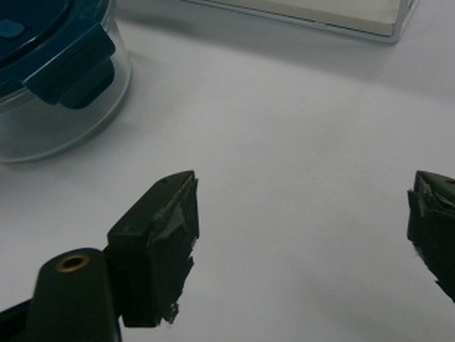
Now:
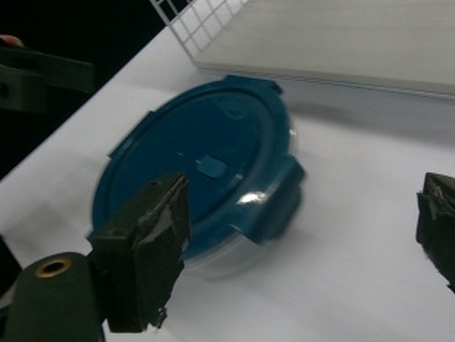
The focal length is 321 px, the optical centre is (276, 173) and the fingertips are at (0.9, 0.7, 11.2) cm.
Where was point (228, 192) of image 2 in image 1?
[20, 51]
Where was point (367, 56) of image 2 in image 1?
out of view
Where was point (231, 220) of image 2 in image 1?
[17, 75]
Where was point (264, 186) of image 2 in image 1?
[61, 47]
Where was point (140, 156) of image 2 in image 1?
out of view
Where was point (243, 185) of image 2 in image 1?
[40, 46]
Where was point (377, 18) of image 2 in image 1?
out of view
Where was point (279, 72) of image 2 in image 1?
out of view
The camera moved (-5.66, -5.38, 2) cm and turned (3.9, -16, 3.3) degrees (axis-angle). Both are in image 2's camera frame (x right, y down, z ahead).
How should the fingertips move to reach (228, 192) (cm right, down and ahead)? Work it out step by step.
Same point in image 1: (20, 51)
Lens distortion: small
With the camera's turn undone = (20, 51) rotated by (-3.9, 16, -3.3) degrees = (141, 102)
Shift in y = 102 − 192 = -90 px
Pixels from centre = 102 − 173 = -71 px
Depth = (focal length × move down − pixels from centre × move ahead) / shift = (321 × (-5.38) − (-71) × 2) / (-90) = (-1726.98 − (-142)) / (-90) = -1584.98 / (-90) = 17.6 cm
Right of the camera = (x − centre x) × depth / focal length = (228 − 276) × 17.6 / 321 = -2.6 cm
Down from the camera = (y − centre y) × depth / focal length = (192 − 173) × 17.6 / 321 = 1.0 cm
Offset = (right, down, depth) − fingertips = (-2.6, 1.0, 17.6) − (0.9, 0.7, 11.2) = (-3.5, 0.3, 6.4) cm
Is that point where the fingertips would close? no
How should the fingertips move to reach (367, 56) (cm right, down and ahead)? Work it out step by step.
Same point in image 1: out of view, so can't triangulate
Depth by eye ≈ 28.2 cm
Right of the camera = (x − centre x) × depth / focal length = (367 − 276) × 28.2 / 321 = 8.0 cm
Down from the camera = (y − centre y) × depth / focal length = (56 − 173) × 28.2 / 321 = -10.3 cm
Offset = (right, down, depth) − fingertips = (8.0, -10.3, 28.2) − (0.9, 0.7, 11.2) = (7.1, -11.0, 17.0) cm
Is that point where the fingertips would close? no
